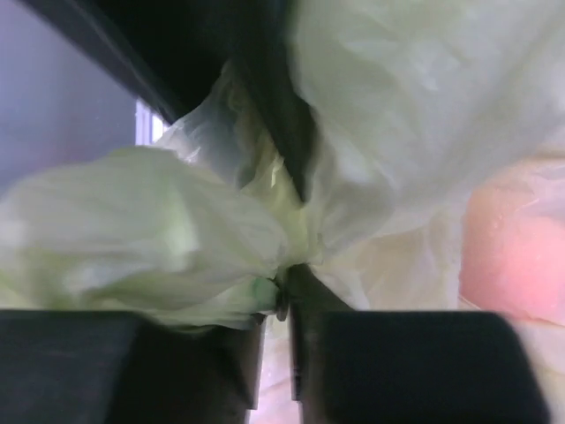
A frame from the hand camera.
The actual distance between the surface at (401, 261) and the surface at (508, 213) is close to 5.0 cm.
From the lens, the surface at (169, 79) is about 7.9 cm away.
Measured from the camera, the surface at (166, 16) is 7.3 cm away.
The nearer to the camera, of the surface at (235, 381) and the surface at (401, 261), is the surface at (235, 381).
